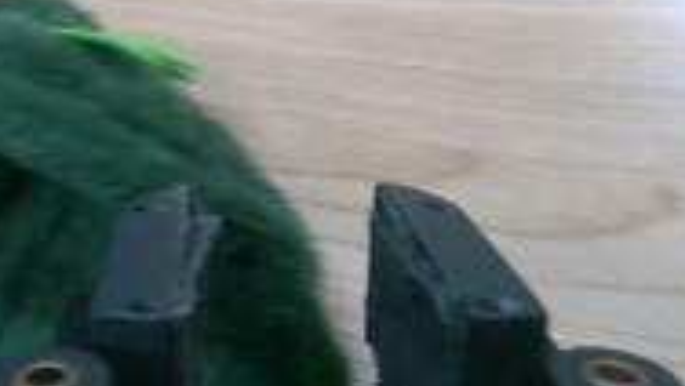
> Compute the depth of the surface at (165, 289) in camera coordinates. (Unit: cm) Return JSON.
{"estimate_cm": 7.4}
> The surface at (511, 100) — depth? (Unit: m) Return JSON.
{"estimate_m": 0.155}
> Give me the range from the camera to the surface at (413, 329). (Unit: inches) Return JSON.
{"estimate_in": 3.3}
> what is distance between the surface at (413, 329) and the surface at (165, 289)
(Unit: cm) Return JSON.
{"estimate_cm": 2.7}
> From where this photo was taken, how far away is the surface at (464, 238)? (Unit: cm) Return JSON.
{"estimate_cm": 8.7}
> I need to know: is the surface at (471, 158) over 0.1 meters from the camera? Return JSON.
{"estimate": true}
